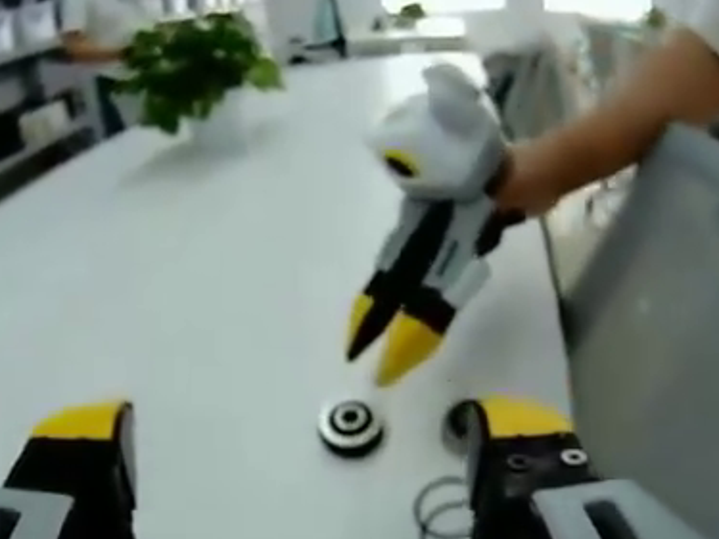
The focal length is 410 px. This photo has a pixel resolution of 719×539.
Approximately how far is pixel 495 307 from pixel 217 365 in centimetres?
25.1

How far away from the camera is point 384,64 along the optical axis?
149.7 centimetres

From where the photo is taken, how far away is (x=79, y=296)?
41.8 cm

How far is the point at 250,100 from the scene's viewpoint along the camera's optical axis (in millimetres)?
1189

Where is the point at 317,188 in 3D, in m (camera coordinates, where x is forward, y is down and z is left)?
(0.599, -0.120, 0.062)

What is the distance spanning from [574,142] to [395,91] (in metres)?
0.90

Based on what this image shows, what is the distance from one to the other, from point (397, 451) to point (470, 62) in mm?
1477

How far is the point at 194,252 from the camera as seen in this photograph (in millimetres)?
484

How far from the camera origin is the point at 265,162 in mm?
714

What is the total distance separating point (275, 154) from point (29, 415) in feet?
2.03

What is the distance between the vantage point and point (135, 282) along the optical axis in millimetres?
436

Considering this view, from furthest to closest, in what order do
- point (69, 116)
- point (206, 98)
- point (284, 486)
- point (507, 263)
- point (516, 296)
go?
point (69, 116) → point (206, 98) → point (507, 263) → point (516, 296) → point (284, 486)

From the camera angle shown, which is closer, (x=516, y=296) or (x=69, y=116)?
(x=516, y=296)

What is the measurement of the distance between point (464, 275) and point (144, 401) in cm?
26.7

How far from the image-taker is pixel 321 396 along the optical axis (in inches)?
11.84

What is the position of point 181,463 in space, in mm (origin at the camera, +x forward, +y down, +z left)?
(251, 145, 120)

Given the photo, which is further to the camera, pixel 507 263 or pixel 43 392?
pixel 507 263

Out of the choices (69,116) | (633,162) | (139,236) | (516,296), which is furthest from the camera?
(69,116)

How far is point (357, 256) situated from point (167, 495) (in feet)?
1.01

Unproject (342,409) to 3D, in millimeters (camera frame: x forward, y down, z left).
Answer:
(266, 95, 9)

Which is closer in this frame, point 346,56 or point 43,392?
point 43,392

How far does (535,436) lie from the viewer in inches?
3.64

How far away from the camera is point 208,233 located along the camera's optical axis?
1.706ft
